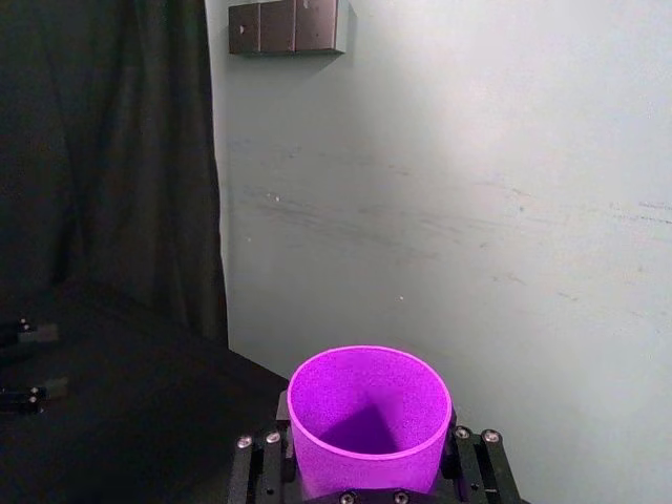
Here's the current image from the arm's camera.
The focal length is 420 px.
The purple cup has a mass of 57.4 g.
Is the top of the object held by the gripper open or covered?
Open
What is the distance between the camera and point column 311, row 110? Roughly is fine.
The distance from the camera to point column 311, row 110 is 0.81m.
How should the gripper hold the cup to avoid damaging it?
Gently, without squeezing hard
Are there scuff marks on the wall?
Yes, there are
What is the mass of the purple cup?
57.4 g
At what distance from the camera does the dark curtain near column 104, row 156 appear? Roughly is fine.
In camera coordinates, the dark curtain near column 104, row 156 has a depth of 0.84m.
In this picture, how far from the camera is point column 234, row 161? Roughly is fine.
The camera sees point column 234, row 161 at a depth of 0.95m.
